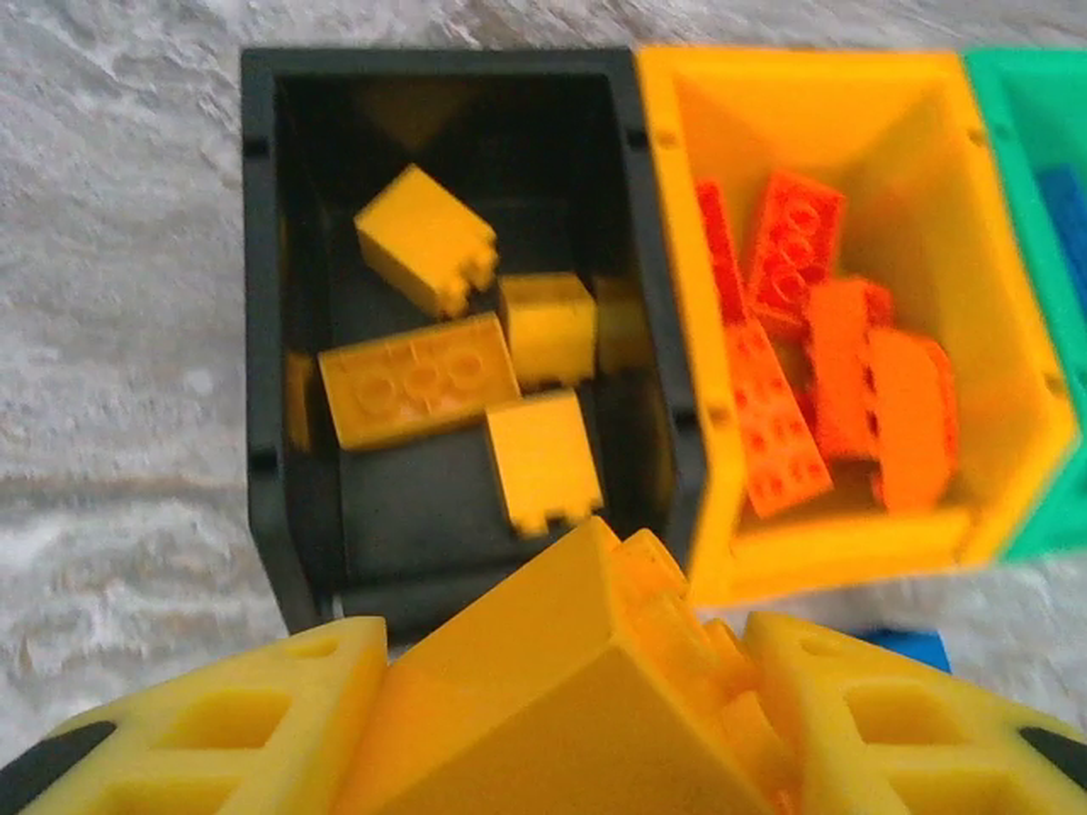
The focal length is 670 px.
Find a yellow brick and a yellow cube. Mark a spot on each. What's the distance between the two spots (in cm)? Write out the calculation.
Yellow brick: pixel (425, 241), depth: about 23.4 cm
Yellow cube: pixel (549, 313), depth: about 23.6 cm
Gap in the image plane: about 5.0 cm
Depth gap = 23.6 - 23.4 = 0.2 cm
Total distance = sqrt(gap in the image plane^2 + depth gap^2) = sqrt(5.0^2 + 0.2^2) = 5.0 cm
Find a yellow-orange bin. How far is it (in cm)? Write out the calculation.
Position in the image: (880, 126)
Edges: (837, 53), (889, 576)
Size in the image = sqrt((889 - 837)^2 + (576 - 53)^2) = 526 px
Real size: about 18.2 cm
Depth = focal length * real size / size in the image = 670 * 18.2 / 526 = 23.2 cm
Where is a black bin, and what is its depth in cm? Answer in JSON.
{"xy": [398, 533], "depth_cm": 24.1}
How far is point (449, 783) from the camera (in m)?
0.06
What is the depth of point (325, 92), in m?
0.20
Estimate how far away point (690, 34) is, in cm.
31.5
